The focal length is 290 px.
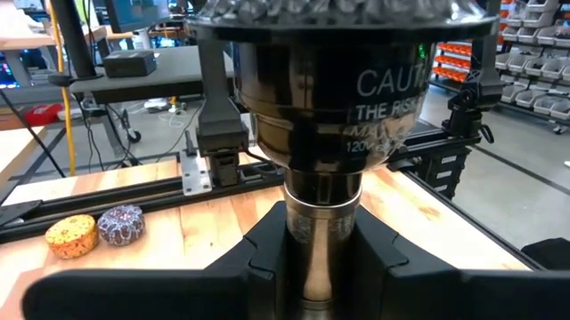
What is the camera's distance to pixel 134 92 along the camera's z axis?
509 millimetres

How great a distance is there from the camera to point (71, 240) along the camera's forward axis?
317 millimetres

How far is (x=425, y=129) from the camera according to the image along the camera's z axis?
583 mm

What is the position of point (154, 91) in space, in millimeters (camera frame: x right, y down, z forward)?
(-240, -128, 518)

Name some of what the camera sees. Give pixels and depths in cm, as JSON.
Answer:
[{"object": "black socket", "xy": [323, 116], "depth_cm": 5.7}]

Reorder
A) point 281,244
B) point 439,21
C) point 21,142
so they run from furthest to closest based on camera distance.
point 21,142, point 281,244, point 439,21

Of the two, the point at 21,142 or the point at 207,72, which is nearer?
the point at 207,72

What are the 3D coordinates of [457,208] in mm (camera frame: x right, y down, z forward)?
(248, 68, 417)

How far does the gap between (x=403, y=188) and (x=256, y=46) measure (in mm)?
445

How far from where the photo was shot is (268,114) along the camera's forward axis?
6.2 cm

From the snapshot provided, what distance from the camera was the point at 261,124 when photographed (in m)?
0.07

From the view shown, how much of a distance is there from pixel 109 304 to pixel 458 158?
2.066ft

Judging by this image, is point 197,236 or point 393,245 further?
point 197,236

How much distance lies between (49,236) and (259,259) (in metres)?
0.37

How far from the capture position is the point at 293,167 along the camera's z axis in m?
0.07

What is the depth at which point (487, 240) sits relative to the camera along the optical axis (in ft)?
1.21

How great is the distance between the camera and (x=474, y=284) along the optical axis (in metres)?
0.04

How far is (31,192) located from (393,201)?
20.60 inches
